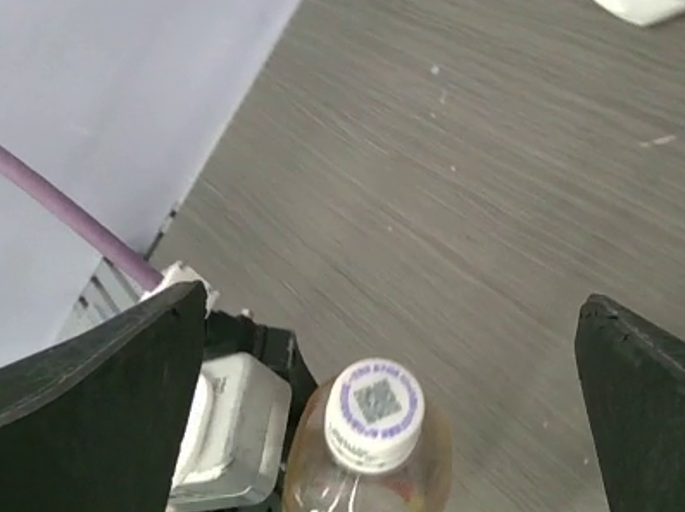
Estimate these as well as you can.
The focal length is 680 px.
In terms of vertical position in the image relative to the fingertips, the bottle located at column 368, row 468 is further down.
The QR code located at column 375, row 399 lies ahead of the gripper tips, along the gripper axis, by 0.01 m.
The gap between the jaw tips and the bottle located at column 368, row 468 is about 0.08 m.
